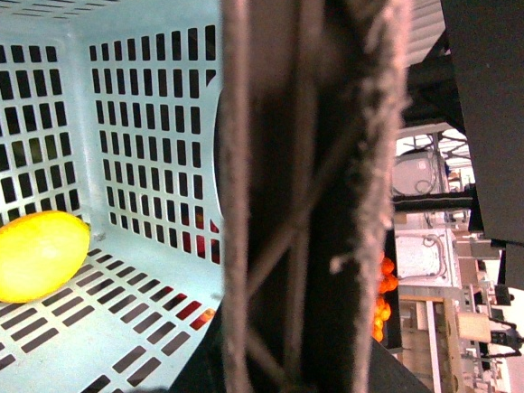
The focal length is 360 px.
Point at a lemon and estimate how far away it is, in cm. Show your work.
Pixel: (31, 256)
Edges: (11, 302), (52, 211)
Apparent size = sqrt((52 - 11)^2 + (302 - 211)^2) = 100 px
True size ≈ 7.2 cm
Distance from the camera = focal length * true size / apparent size = 360 * 7.2 / 100 = 25.9 cm
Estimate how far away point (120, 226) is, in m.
0.35
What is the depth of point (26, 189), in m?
0.29
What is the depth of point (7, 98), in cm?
26.8
